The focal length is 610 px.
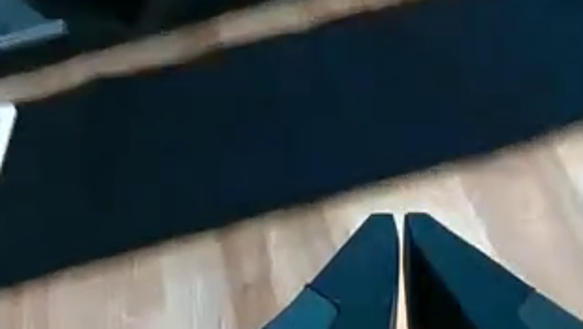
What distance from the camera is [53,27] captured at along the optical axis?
13.67 inches

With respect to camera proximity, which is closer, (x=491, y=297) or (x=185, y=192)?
(x=491, y=297)

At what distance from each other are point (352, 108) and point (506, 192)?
86mm

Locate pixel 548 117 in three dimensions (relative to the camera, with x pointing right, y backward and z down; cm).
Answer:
(11.4, -26.2, -2.1)

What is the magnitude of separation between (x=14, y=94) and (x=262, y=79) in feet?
0.462

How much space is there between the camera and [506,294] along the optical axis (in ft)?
0.233

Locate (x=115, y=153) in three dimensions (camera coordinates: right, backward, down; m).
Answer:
(-0.084, -0.303, -0.006)

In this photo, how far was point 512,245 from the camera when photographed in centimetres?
22.4

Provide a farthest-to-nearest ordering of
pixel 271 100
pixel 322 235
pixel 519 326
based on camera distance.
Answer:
pixel 271 100 > pixel 322 235 > pixel 519 326

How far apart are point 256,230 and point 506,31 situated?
16.3 centimetres

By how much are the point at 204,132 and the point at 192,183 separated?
30 mm

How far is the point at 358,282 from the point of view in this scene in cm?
7.5

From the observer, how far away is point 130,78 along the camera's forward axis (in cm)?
33.5

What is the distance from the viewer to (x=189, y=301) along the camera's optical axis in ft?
0.795

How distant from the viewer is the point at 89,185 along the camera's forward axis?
0.293 metres

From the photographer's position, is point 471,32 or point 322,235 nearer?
point 322,235

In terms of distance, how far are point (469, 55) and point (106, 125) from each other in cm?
18.6

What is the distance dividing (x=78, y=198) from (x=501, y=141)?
0.193m

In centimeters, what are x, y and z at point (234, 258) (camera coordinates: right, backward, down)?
(-2.2, -25.1, 3.8)

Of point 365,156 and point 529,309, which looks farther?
point 365,156

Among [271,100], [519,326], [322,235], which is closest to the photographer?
[519,326]

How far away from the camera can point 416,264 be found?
0.285 ft

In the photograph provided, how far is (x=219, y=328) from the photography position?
0.232m
